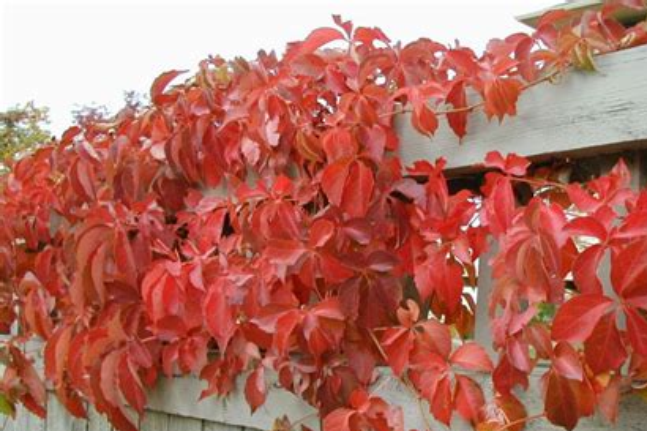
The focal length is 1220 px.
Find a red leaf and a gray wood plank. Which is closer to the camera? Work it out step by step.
Red leaf: at (220, 311), depth ≈ 179.5 cm
Gray wood plank: at (226, 406), depth ≈ 205.5 cm
Comparison: 179.5 < 205.5
Closer: red leaf
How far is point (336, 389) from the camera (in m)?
1.778
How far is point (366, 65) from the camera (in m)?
1.739
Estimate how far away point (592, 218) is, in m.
1.448
